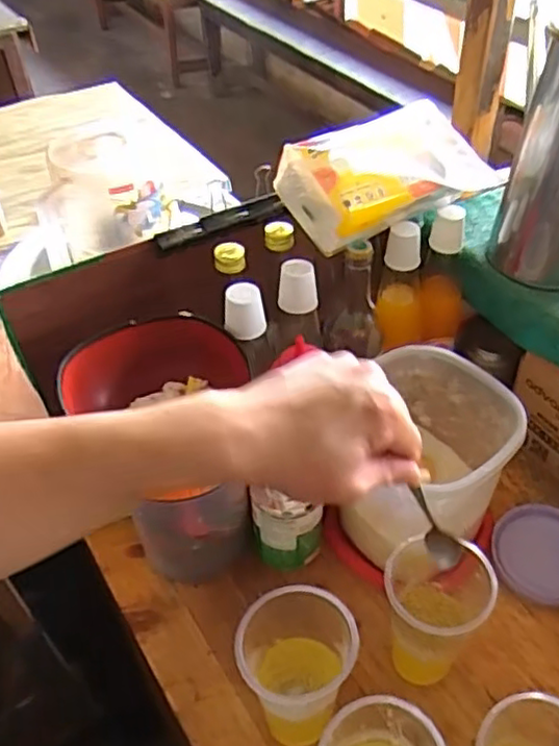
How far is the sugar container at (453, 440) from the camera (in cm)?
69.5
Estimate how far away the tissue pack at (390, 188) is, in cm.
68.9
